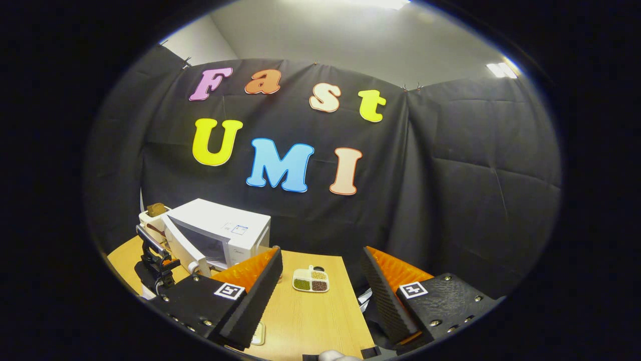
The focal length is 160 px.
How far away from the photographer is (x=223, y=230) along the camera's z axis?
1.519 feet

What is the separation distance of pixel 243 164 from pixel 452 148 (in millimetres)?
1112

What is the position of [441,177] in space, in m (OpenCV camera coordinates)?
(0.575, -0.034, 0.610)

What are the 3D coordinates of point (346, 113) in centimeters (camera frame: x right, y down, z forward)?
(15.4, -49.8, 90.5)

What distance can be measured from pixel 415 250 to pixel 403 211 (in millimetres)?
259

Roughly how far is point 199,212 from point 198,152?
48.7cm

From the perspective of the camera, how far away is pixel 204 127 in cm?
73.7

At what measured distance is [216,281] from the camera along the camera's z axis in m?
0.065

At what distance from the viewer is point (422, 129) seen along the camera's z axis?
2.531 feet

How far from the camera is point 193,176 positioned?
2.492 ft

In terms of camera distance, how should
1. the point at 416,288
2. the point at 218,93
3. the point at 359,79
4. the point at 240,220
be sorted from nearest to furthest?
the point at 416,288 < the point at 240,220 < the point at 218,93 < the point at 359,79

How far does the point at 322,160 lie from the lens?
0.913m

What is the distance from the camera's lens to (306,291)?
1.692 feet

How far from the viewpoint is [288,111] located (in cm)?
84.0

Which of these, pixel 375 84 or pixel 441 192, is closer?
pixel 441 192

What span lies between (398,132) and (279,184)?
0.849 metres

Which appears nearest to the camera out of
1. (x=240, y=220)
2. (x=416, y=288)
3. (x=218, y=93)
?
(x=416, y=288)

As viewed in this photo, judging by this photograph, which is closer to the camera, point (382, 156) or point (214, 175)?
point (214, 175)

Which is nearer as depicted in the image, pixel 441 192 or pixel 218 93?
pixel 441 192

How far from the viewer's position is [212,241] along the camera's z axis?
0.582m

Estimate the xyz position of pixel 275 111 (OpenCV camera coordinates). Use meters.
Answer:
(-0.271, -0.482, 0.825)

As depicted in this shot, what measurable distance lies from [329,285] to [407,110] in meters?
1.293

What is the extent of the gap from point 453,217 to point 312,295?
0.699m
